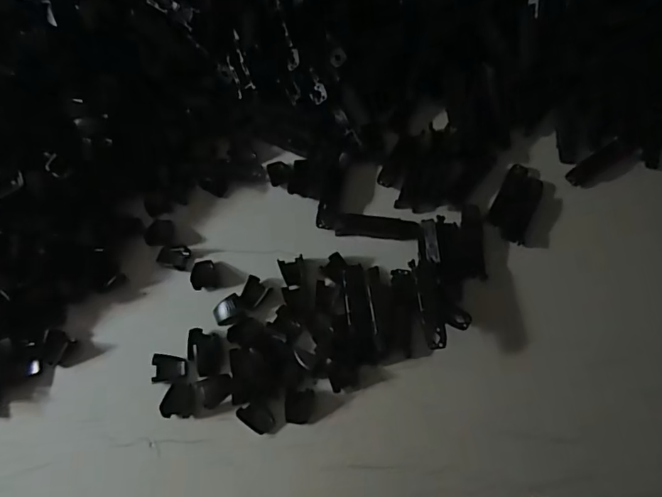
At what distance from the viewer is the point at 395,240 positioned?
0.39 metres

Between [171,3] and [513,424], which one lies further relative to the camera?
[171,3]

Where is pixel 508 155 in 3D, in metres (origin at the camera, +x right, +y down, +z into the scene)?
(0.151, -0.080, 0.428)

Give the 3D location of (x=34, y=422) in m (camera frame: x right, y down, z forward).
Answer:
(-0.199, 0.117, 0.337)

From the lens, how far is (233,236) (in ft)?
1.30

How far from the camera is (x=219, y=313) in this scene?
0.37 m

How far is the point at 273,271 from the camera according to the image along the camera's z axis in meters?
0.38

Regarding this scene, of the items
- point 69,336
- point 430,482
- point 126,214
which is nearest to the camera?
point 430,482

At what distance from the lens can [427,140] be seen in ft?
1.42

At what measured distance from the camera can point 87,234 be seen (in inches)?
14.63

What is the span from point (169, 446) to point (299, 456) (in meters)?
0.09

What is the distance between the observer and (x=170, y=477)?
321 mm

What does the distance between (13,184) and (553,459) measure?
0.41m

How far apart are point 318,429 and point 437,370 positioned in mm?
91

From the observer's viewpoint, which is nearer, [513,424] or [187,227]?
[513,424]

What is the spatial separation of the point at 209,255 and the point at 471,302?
20.1 cm

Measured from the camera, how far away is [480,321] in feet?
1.19

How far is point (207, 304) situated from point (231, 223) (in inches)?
2.77

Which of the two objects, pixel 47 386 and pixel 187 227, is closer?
pixel 47 386

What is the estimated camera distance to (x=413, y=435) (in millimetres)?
330

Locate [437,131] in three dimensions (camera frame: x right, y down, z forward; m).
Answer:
(0.093, -0.101, 0.435)

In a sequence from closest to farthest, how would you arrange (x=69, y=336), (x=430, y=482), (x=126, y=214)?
1. (x=430, y=482)
2. (x=69, y=336)
3. (x=126, y=214)

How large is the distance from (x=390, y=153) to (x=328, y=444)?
0.24m
